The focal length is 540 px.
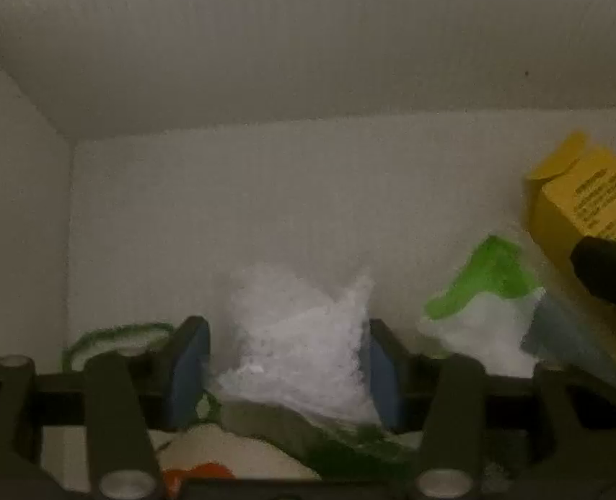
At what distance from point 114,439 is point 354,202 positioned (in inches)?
5.42

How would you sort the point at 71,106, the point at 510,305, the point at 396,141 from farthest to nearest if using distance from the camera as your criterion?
the point at 396,141 → the point at 71,106 → the point at 510,305

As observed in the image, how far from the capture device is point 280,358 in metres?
0.157

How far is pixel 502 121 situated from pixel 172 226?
0.438 ft

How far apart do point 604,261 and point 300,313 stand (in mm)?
90

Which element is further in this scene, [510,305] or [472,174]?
[472,174]

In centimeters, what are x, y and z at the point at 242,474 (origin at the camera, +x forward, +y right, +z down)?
(13.7, -1.7, 6.1)

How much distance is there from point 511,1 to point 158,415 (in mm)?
147

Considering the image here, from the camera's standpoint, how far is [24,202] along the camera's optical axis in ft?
0.522

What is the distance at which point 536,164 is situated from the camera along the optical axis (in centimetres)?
19.4

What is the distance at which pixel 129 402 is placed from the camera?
83 millimetres

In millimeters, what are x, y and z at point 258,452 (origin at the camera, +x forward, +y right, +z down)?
(142, -13, 56)

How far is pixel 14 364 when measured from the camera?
3.52 inches

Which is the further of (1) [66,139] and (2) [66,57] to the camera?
(1) [66,139]

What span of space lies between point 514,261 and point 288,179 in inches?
3.45

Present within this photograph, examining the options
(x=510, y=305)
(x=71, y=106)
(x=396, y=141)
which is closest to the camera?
(x=510, y=305)

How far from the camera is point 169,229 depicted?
0.634 ft

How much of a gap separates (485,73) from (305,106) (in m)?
0.067

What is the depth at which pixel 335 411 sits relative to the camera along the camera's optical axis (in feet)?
0.487

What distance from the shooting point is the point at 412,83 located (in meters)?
0.183

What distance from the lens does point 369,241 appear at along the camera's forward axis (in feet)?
0.623

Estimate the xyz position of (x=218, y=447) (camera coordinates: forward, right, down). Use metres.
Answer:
(0.140, -0.024, 0.055)
